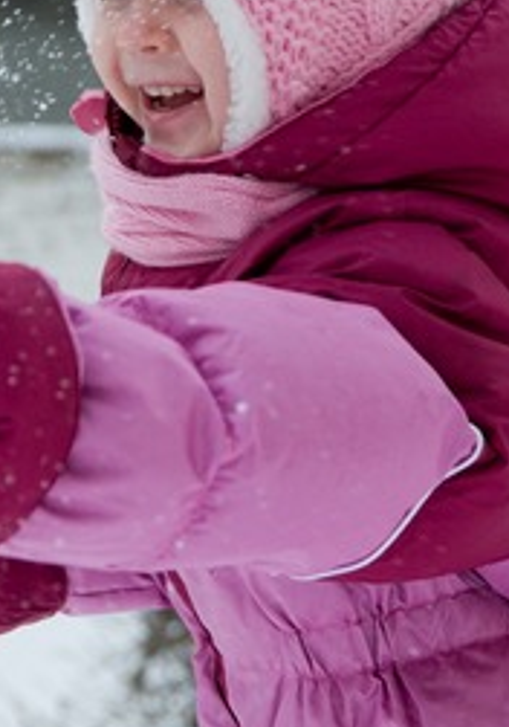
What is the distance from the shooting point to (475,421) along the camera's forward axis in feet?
4.46

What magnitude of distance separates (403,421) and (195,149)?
1.70 ft

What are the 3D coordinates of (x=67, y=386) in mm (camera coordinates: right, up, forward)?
(-104, -13, 1168)

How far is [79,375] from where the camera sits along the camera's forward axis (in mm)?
1179

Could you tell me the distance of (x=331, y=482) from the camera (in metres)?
1.27

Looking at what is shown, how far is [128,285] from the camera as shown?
5.97 feet

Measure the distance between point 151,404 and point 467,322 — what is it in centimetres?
28

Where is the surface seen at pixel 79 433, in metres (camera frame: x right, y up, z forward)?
(-0.10, -0.04, 1.18)

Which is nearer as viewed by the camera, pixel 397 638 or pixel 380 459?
pixel 380 459

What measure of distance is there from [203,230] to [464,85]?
0.81 ft

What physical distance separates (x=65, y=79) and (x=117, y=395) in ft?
6.84

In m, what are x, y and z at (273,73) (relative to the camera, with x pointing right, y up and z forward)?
(0.01, 0.23, 1.67)

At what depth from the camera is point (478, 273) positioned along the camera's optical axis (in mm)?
1430

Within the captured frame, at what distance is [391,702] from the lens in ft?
5.58

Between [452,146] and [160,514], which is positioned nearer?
[160,514]

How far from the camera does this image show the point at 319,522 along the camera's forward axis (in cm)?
128

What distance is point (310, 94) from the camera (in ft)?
5.52

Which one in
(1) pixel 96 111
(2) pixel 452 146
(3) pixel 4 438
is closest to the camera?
(3) pixel 4 438

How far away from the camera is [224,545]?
1274 millimetres

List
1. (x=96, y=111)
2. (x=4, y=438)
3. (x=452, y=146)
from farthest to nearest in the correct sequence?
(x=96, y=111) → (x=452, y=146) → (x=4, y=438)

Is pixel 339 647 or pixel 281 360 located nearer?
pixel 281 360

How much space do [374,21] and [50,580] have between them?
52 cm

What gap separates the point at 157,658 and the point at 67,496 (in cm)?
355
